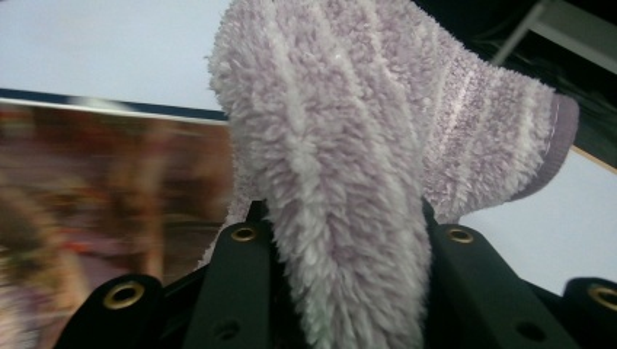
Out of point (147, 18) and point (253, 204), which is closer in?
Point (253, 204).

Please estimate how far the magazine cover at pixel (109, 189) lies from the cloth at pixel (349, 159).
~21.2 centimeters.

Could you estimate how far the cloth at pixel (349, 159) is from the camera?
~7.2 centimeters.

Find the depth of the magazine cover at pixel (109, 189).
~22.1 centimeters.

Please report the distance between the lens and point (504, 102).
~13.2 centimeters.

